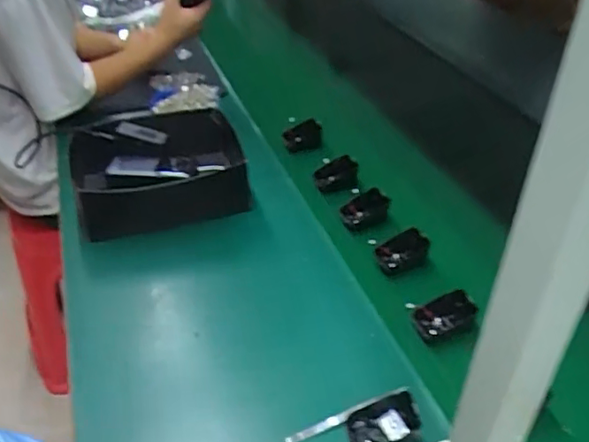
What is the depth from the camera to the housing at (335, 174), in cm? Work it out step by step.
Opposite edges: (313, 174), (357, 174)
Physical span across the line of sight ≈ 6.8 cm
Span in pixels = 357 - 313 = 44 px
Focal length ≈ 570 px
Depth = focal length · physical span / span in pixels = 570 · 6.8 / 44 = 88.1 cm
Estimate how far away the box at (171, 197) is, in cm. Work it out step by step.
Opposite edges: (74, 188), (244, 157)
Physical span across the line of sight ≈ 24.7 cm
Span in pixels = √((244 - 74)² + (188 - 157)²) = 173 px
Depth = focal length · physical span / span in pixels = 570 · 24.7 / 173 = 81.4 cm
